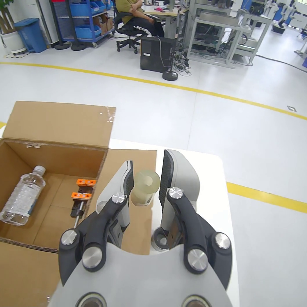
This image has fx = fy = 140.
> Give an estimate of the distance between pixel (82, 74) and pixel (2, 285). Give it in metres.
Approx. 2.57 metres.
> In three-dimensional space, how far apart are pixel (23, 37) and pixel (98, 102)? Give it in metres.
Approx. 2.30 metres.
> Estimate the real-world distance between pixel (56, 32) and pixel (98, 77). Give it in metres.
Approx. 1.73 metres.
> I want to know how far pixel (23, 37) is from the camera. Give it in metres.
Approx. 2.27 metres.
